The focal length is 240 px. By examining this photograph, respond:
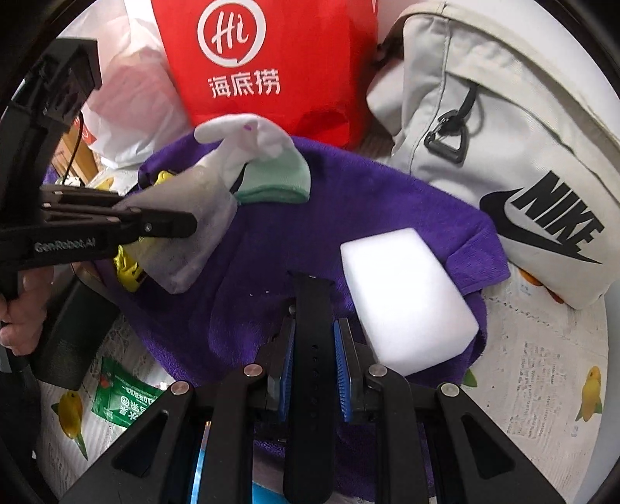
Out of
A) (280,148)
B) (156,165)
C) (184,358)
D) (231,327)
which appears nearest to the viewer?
(184,358)

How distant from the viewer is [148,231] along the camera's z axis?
0.12 meters

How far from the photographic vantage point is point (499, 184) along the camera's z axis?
0.406ft

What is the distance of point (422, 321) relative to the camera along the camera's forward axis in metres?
0.10

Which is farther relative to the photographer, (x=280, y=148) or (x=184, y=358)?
(x=280, y=148)

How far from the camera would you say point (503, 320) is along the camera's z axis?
5.58 inches

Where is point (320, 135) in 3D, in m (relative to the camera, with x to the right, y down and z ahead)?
(0.005, -0.129, 0.216)

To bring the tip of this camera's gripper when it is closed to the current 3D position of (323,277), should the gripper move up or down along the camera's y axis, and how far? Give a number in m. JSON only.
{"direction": "up", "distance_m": 0.027}

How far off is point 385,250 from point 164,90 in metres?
0.35

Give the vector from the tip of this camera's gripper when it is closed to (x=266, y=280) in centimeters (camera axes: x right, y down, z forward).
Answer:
(-3.6, -2.4, 3.7)

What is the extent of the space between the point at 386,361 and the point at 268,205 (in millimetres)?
160

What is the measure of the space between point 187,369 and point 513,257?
10.19 inches

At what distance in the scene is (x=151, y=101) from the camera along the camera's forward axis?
0.21 metres

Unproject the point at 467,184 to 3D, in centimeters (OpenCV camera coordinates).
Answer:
(11.6, -6.0, 14.7)

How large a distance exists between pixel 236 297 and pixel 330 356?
0.08m

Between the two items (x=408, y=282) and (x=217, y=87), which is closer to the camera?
(x=408, y=282)

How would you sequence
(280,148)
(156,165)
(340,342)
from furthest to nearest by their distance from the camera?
(156,165), (280,148), (340,342)

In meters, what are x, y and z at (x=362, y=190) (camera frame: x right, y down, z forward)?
(0.040, -0.062, 0.194)

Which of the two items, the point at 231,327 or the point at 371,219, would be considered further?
the point at 371,219

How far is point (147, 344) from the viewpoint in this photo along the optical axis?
0.11 m

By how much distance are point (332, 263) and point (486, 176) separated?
0.13 meters

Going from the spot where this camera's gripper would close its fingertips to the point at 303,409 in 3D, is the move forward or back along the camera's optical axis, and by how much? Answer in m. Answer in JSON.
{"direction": "back", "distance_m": 0.045}

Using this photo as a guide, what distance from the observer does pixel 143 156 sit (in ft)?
0.83

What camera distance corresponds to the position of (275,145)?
0.18 meters

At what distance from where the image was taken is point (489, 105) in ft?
0.33

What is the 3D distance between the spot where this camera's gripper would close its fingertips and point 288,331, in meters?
0.03

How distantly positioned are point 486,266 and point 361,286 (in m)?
0.09
